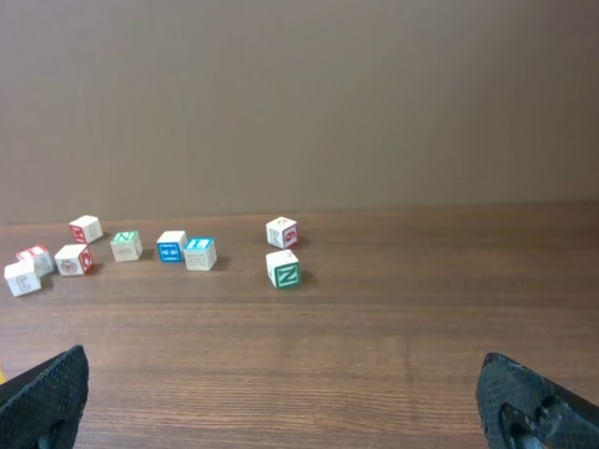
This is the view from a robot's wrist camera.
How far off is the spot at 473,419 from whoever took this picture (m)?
Depth: 0.293 m.
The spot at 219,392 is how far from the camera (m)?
Roughly 0.325 m.
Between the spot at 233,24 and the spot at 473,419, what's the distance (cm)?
About 51.7 cm, straight-line.
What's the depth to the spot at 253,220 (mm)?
Around 628 mm.
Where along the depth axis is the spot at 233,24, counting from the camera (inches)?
About 20.9 in from the camera.
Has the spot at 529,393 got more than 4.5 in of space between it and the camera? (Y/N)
N
